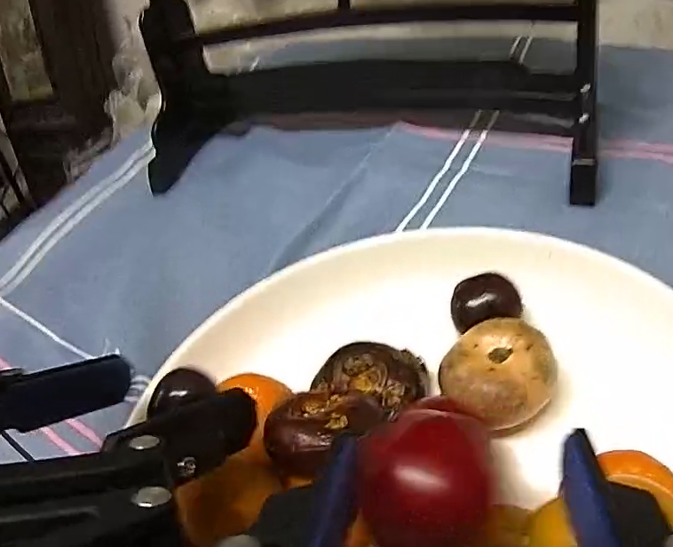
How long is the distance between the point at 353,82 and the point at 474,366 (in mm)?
278

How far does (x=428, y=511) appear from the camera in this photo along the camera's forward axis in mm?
132

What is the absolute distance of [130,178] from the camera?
18.58 inches

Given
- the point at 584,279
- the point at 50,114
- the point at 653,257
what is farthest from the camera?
the point at 50,114

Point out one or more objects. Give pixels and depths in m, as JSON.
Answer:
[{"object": "red plum", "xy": [424, 495], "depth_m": 0.133}]

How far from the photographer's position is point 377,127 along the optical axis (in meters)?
0.42

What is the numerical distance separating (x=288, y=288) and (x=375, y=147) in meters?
0.18

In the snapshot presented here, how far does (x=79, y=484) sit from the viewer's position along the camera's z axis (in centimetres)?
9.2

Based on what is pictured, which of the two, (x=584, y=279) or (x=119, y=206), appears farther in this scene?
(x=119, y=206)

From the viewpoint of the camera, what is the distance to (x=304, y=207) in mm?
356

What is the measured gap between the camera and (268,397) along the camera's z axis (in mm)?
199

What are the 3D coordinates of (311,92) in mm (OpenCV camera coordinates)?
(-25, -143, 421)

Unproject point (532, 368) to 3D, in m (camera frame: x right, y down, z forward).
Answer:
(0.070, 0.034, 0.186)

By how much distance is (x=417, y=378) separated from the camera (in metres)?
0.21

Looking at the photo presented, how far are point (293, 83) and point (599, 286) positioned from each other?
0.997 ft

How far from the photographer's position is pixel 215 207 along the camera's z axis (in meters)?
0.39

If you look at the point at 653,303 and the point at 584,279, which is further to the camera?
the point at 584,279

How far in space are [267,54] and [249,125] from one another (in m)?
0.18
